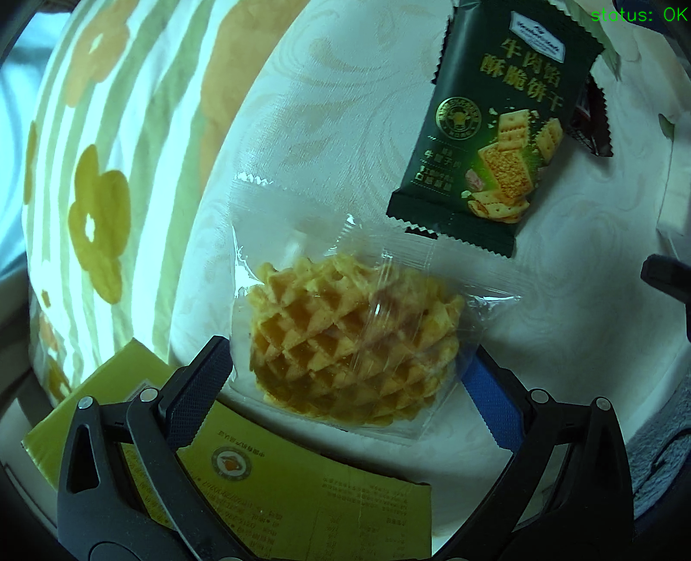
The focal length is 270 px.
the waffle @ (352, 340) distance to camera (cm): 9
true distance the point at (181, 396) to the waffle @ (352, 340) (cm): 6
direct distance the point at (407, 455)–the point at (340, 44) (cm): 23
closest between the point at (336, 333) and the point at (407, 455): point at (336, 333)
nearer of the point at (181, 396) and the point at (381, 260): point at (181, 396)
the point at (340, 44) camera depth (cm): 8
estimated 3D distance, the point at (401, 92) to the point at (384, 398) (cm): 12
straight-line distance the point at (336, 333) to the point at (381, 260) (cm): 3
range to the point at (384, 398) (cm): 9
